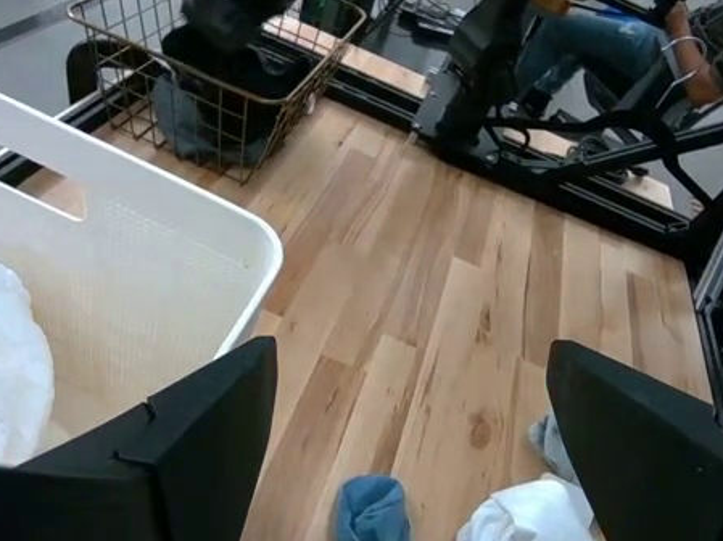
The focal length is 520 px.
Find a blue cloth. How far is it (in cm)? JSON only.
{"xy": [372, 525], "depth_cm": 35.9}
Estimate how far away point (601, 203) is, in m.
0.737
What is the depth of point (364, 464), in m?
0.406
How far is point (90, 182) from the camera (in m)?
0.244
